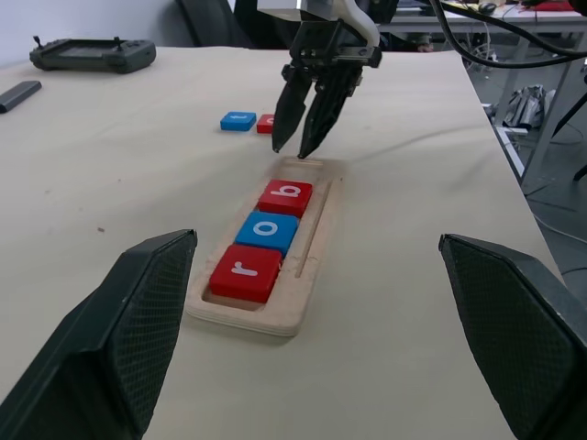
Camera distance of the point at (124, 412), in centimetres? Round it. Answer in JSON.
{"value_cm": 6}

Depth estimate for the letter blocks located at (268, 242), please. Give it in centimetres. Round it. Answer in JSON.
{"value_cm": 21}

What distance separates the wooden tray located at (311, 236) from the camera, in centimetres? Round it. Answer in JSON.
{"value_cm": 23}

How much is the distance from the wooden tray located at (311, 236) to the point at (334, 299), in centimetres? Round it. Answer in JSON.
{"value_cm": 5}

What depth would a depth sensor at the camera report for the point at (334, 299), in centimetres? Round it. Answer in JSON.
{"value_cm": 19}

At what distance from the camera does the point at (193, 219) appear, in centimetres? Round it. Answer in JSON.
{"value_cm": 25}

